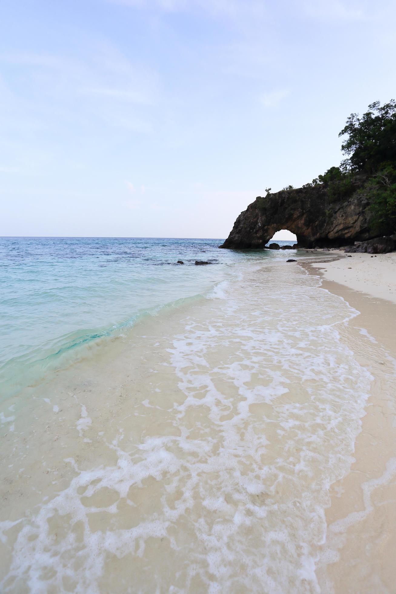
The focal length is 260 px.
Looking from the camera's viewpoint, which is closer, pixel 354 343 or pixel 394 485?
pixel 394 485

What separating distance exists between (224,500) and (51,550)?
1.34 metres

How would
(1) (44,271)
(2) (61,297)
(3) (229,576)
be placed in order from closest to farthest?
(3) (229,576) < (2) (61,297) < (1) (44,271)

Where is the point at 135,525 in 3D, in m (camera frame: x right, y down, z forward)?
(-0.49, 1.79, 2.08)

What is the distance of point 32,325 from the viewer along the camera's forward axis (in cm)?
676

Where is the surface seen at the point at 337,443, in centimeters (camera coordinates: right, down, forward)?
(147, 154, 278)

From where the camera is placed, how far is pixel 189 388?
4.01 metres

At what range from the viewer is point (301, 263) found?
23.4 metres

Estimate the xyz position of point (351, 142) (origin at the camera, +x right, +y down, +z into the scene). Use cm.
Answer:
(2037, -2055, 3516)

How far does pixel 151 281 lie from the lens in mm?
14406

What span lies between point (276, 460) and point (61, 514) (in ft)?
6.44

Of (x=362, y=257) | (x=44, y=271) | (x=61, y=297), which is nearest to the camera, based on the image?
(x=61, y=297)

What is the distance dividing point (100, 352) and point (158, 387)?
188 cm

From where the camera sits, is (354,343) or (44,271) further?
(44,271)

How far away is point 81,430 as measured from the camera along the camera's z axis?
314 centimetres

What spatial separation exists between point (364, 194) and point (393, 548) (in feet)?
128

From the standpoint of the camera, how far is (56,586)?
5.68 feet

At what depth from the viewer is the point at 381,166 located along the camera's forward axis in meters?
30.9

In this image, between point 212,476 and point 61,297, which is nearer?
point 212,476

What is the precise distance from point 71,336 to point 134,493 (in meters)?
4.37

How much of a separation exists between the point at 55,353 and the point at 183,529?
164 inches

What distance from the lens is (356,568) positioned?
1726 millimetres

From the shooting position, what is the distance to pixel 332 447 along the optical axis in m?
2.73
